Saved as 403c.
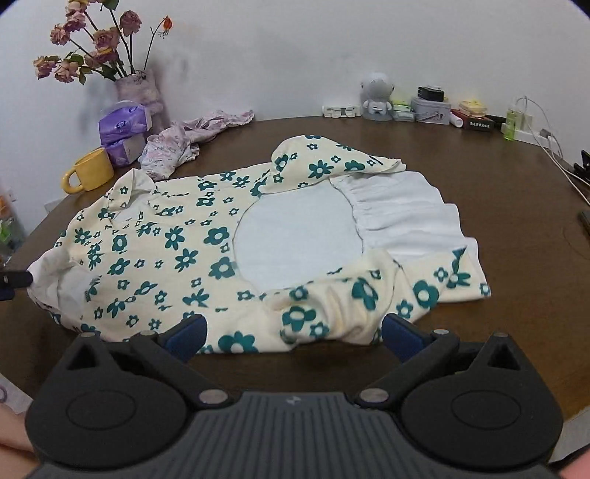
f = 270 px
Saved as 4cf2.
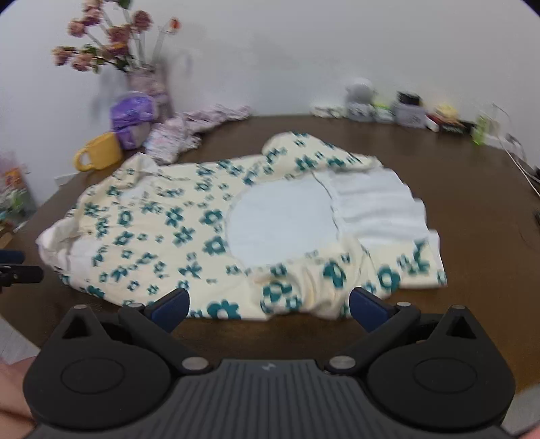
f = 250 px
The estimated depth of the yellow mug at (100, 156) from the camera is 0.531 m.
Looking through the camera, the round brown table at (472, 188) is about 0.338 m away.
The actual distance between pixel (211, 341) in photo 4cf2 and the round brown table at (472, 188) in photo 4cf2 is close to 0.465 m.
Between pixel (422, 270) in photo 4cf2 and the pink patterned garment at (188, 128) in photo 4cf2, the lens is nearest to pixel (422, 270) in photo 4cf2.
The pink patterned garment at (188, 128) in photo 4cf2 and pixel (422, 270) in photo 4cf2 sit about 0.553 m from each other.
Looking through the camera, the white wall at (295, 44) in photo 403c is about 0.577 m away.
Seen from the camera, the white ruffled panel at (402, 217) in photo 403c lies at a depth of 0.284 m.
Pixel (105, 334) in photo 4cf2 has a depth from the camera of 0.060 m.
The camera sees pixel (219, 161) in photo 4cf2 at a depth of 0.450 m.
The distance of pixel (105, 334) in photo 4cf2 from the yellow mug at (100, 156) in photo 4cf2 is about 0.658 m.
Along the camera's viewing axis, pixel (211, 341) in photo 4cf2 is 0.191 m out.
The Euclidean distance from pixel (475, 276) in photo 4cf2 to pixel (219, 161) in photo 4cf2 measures 0.440 m.
